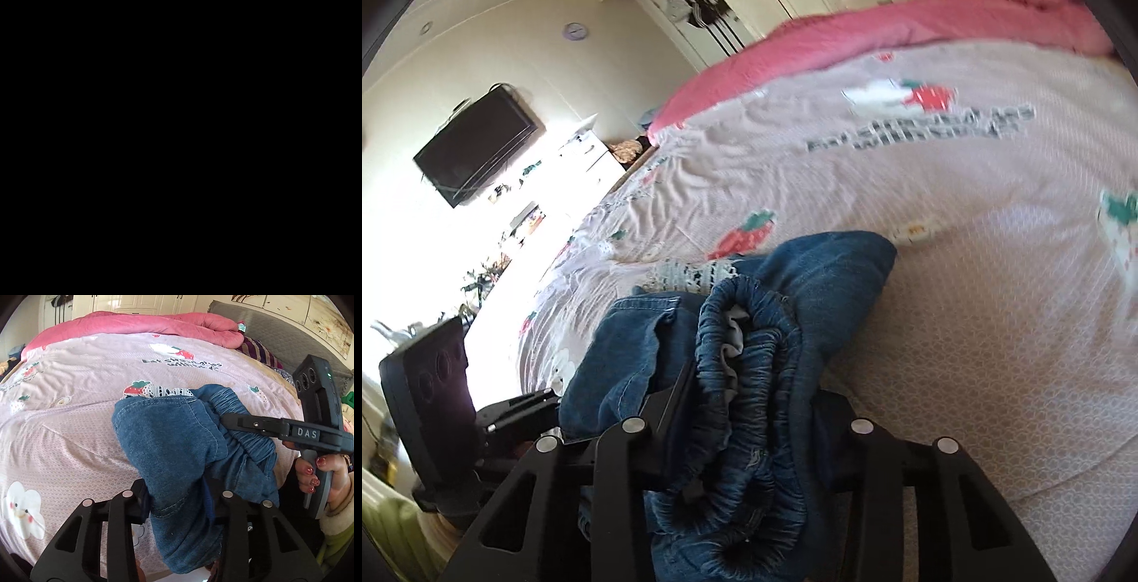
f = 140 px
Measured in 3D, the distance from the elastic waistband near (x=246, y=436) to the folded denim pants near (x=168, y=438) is three inches.
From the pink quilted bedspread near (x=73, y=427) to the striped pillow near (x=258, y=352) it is fifty inches.
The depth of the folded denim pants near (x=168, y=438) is four inches.
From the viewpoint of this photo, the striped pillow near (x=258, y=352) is thirty-two inches away.
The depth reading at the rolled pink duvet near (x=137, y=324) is nineteen inches.
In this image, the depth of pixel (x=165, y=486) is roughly four inches.
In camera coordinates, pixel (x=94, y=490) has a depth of four inches.
